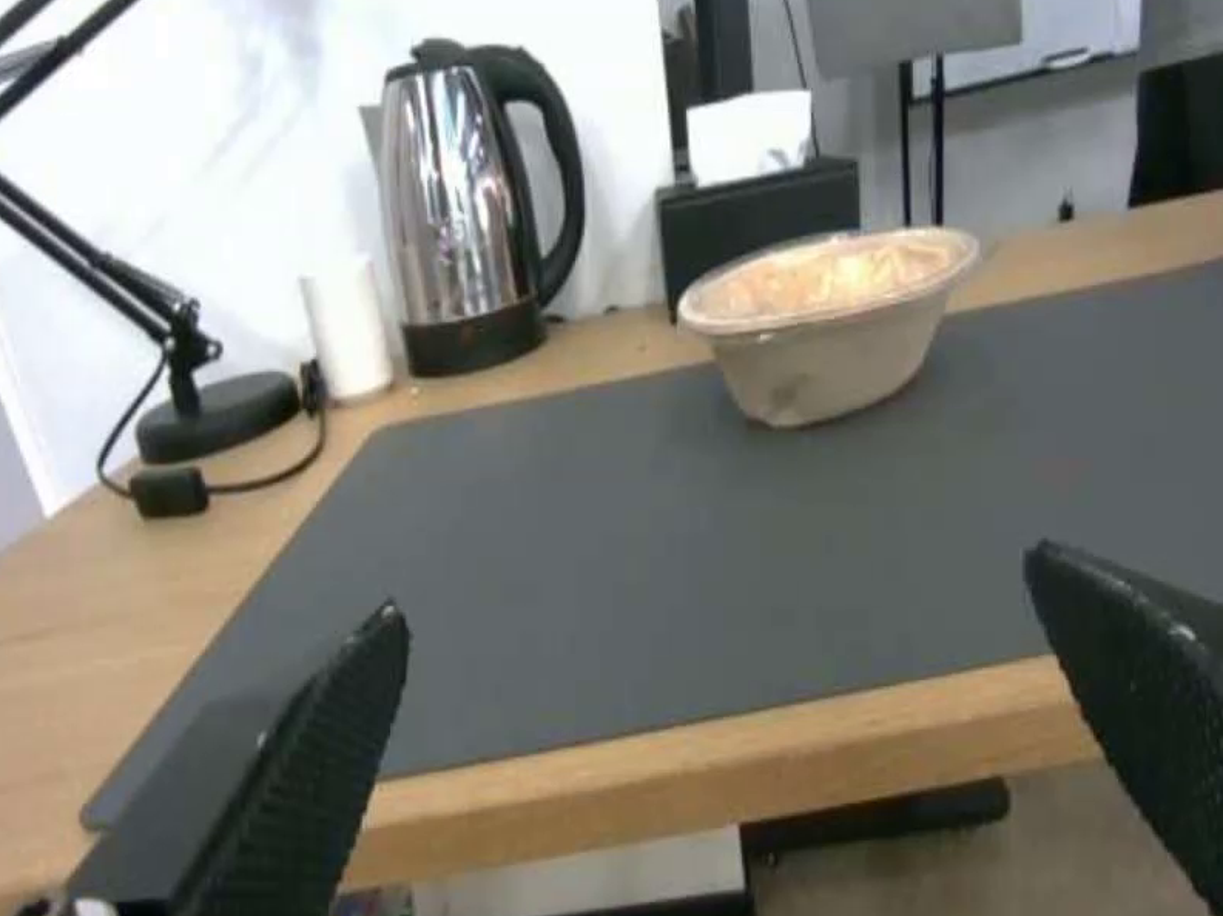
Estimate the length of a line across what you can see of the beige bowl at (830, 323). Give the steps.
True size: about 15.5 cm
Edges: (715, 362), (967, 278)
Apparent size = sqrt((967 - 715)^2 + (362 - 278)^2) = 266 px
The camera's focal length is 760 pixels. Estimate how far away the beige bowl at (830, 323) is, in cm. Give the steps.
Distance from the camera = focal length * true size / apparent size = 760 * 15.5 / 266 = 44.3 cm
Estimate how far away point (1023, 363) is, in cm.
51.8
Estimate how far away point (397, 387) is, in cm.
73.2
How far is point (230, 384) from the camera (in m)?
0.73
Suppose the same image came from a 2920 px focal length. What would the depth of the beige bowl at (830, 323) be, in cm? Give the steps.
Distance from the camera = focal length * true size / apparent size = 2920 * 15.5 / 266 = 170.2 cm
